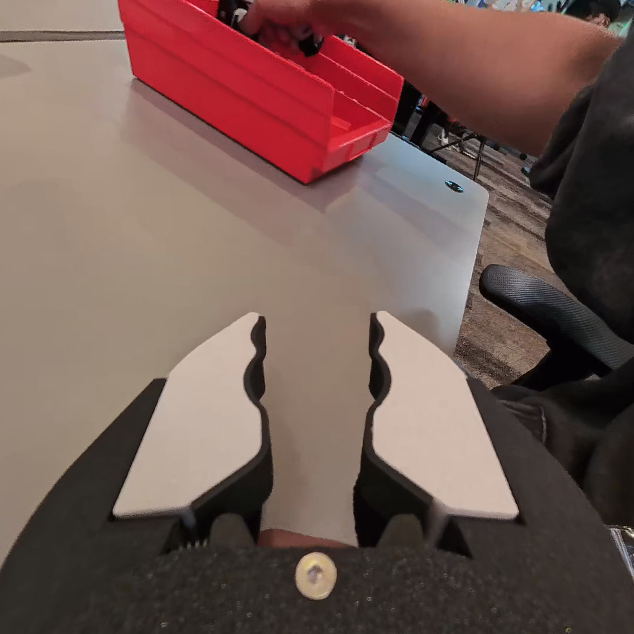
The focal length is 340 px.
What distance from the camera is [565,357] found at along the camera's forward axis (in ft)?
1.34

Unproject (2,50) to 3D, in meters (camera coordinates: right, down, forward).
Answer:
(-0.335, -0.282, 0.385)

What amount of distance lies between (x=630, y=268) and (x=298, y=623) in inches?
12.47

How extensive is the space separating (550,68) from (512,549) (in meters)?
0.39

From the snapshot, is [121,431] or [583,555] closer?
[583,555]

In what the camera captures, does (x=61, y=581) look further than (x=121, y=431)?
No

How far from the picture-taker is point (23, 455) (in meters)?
0.16

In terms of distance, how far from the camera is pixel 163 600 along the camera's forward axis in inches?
1.73

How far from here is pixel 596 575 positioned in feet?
0.16

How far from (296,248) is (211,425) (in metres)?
0.27

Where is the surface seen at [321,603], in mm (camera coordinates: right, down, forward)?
(1, 39, 44)

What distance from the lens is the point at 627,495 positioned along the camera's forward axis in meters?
0.23

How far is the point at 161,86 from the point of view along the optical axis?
1.405 ft

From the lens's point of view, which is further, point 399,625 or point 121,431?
point 121,431

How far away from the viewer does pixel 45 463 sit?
15.7cm

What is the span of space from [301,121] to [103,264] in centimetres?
24.3

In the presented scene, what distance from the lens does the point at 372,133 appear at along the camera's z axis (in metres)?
0.46

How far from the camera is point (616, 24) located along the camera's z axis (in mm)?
3280

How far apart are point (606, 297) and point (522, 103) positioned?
0.19 metres

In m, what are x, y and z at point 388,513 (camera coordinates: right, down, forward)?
(0.015, 0.042, 0.070)
